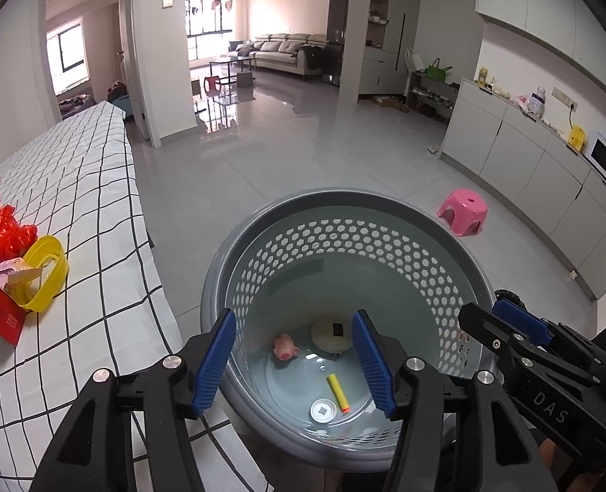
true distance the point at (x=400, y=136) to the point at (x=166, y=197) - 7ft.
the point at (x=426, y=95) depth estimate - 9ft.
the point at (x=400, y=136)-the point at (x=267, y=105) closer to camera - The point at (x=400, y=136).
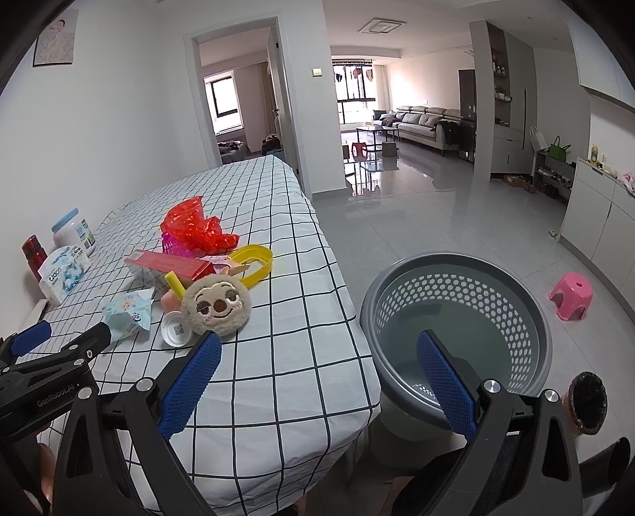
true distance the point at (x=189, y=82) to the point at (x=455, y=408) - 8ft.
the point at (x=327, y=160) depth estimate - 7ft.
the point at (x=268, y=87)-the point at (x=455, y=408) closer to camera - The point at (x=455, y=408).
